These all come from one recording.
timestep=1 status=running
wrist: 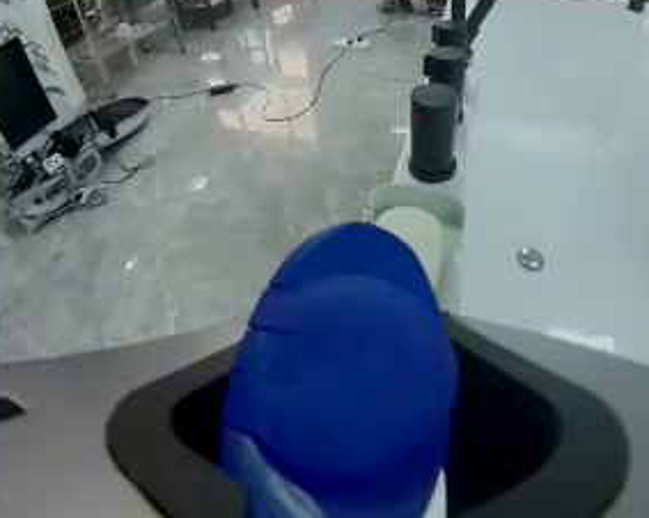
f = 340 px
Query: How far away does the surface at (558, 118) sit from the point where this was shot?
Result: 956 millimeters
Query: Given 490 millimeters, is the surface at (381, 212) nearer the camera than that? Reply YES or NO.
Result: YES
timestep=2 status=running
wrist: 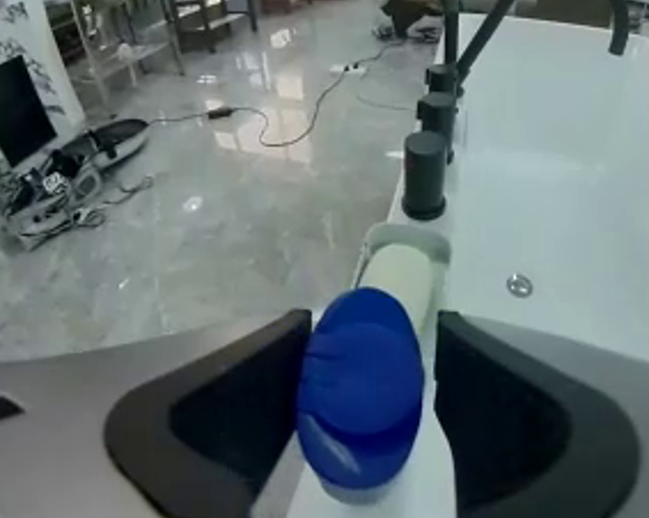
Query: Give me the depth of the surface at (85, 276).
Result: 1108 millimeters
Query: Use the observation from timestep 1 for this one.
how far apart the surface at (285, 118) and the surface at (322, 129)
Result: 199 millimeters
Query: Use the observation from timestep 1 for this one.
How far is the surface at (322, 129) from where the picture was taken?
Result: 1307 millimeters
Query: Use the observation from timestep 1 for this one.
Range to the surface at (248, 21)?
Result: 2305 millimeters
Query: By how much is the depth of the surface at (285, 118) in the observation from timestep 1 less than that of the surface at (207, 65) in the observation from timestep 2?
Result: 836 millimeters
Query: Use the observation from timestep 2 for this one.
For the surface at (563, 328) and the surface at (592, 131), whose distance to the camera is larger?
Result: the surface at (592, 131)
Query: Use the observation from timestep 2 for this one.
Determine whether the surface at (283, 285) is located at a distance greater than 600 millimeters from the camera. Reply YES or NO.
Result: YES
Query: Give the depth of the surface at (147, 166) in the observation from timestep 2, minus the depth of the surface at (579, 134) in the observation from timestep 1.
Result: 524 millimeters
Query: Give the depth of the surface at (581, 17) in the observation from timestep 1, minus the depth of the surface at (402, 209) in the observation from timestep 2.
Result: 326 millimeters
